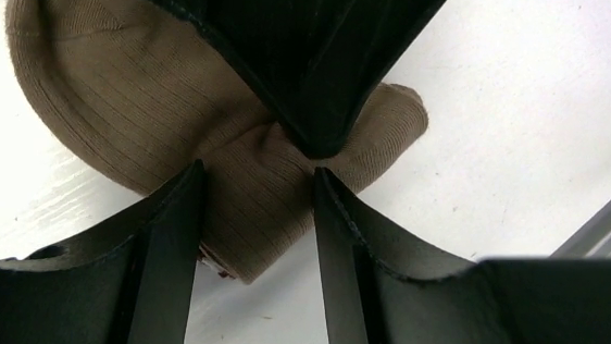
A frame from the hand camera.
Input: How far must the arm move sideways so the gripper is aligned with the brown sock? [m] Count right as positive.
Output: -0.049
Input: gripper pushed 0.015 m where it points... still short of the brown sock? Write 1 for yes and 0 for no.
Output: 1
